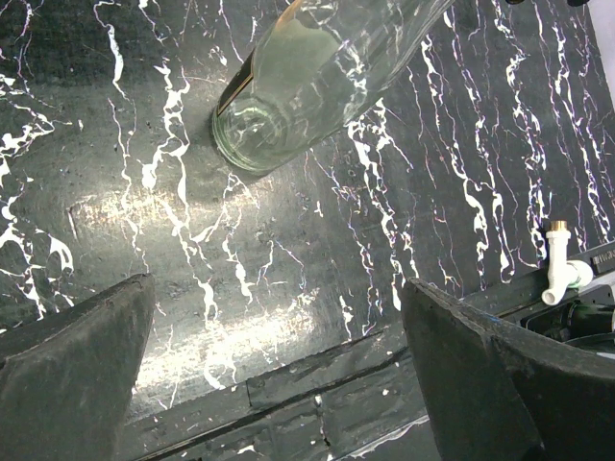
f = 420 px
Side of the wine bottle with respect to the end effector: left or right? Tell me briefly.
The answer is right.
What's the remaining forward stroke to the wine bottle? Tell me briefly.
Approx. 14 centimetres.
